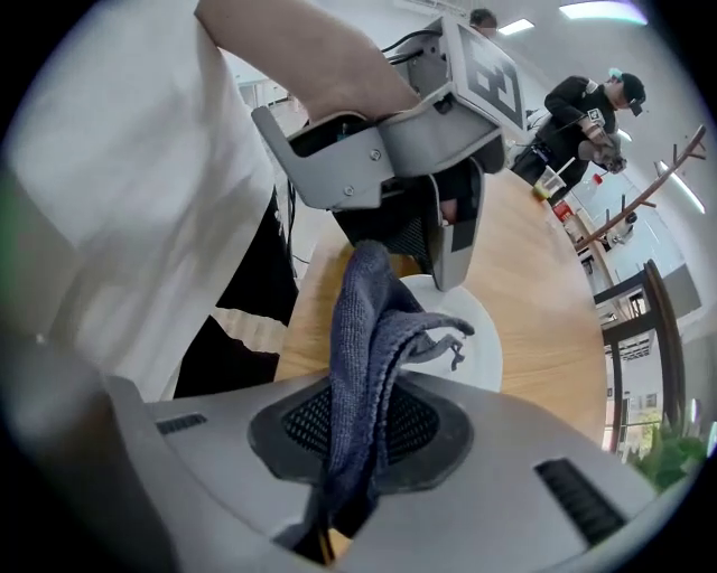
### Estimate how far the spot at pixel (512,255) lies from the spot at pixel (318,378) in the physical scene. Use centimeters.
About 31.3 cm.

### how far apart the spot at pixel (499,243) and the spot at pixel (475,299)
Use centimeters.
About 14.5 cm, straight-line.

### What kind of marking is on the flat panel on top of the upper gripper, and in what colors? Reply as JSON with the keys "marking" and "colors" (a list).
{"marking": "square geometric marker pattern", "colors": ["black", "white"]}

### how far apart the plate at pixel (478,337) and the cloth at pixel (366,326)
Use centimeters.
Roughly 13.1 cm in a straight line.

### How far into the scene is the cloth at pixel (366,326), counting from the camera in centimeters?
The depth is 8.6 cm.

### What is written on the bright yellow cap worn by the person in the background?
The cap is black, not yellow.

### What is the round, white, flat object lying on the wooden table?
A plate

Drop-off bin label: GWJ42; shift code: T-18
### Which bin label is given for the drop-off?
The drop-off bin label is GWJ42.

